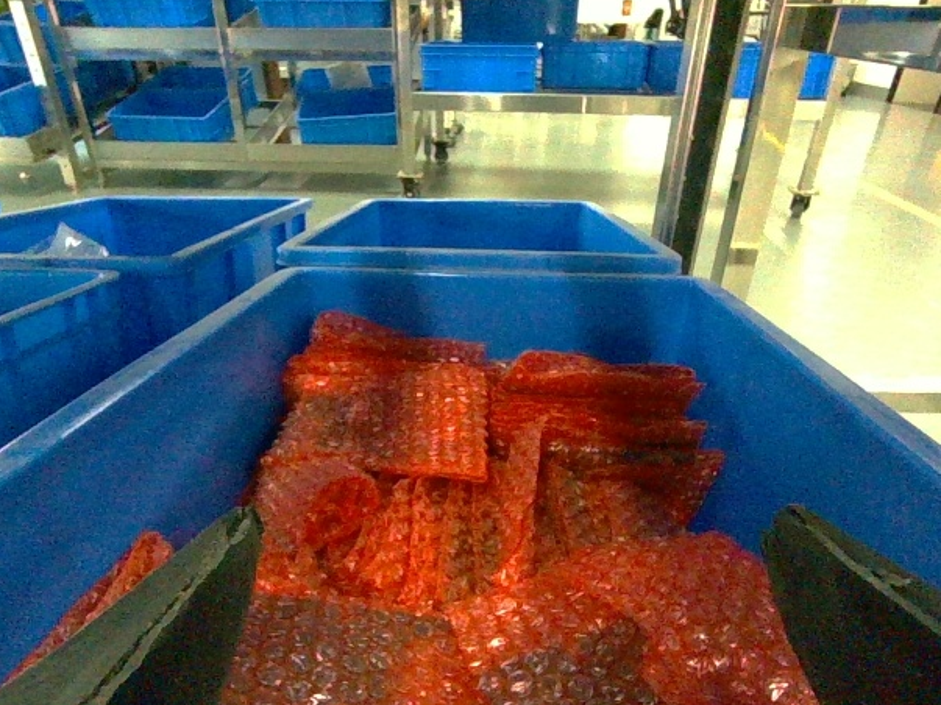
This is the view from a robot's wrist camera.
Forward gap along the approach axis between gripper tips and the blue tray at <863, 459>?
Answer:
Roughly 14.3 cm
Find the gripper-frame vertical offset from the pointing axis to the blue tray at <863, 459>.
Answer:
9.3 cm down
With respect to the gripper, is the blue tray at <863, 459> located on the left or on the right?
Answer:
Right
